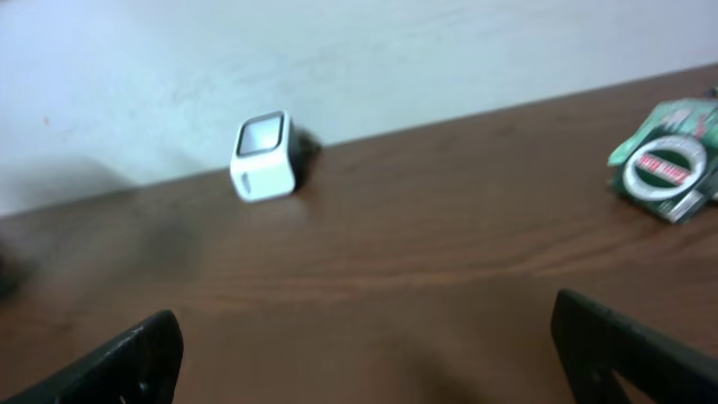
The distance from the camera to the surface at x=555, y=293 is 27 centimeters.
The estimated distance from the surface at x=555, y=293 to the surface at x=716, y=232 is 14 centimeters.
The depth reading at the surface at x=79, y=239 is 59 centimeters.
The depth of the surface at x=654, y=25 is 48 centimeters.
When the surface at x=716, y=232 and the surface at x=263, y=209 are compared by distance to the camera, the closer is the surface at x=716, y=232.
